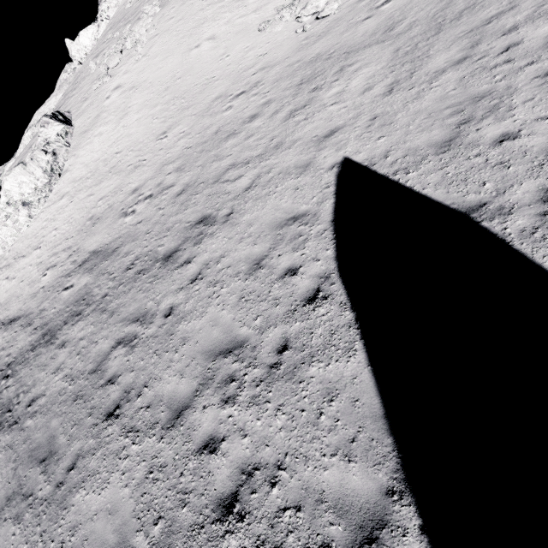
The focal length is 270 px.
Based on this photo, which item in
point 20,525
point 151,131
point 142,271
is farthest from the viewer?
point 151,131

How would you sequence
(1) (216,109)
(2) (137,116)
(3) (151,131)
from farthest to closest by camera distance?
(2) (137,116), (3) (151,131), (1) (216,109)

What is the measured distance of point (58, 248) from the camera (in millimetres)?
16031

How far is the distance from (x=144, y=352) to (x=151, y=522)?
3.93 m

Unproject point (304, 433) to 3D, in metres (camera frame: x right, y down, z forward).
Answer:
(0.52, 2.73, 4.68)

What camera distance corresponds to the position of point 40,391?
9.15 meters

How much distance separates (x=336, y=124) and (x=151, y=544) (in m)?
12.2

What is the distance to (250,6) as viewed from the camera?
62.7ft

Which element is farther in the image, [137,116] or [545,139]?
[137,116]

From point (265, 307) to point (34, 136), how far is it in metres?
34.9

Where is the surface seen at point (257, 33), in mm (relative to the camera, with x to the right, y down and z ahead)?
(-1059, -15230, 17375)

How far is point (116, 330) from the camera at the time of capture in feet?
29.6

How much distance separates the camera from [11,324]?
13.9m

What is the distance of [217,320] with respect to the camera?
718cm

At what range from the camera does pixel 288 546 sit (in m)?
3.89

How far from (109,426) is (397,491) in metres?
6.51

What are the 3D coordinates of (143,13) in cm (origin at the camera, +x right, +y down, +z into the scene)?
(-1171, -2339, 2458)

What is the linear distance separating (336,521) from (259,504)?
123 cm

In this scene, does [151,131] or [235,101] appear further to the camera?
[151,131]

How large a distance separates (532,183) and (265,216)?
6.44m

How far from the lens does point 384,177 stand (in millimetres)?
7469

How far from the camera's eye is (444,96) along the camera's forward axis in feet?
26.6

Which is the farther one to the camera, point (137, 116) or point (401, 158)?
point (137, 116)
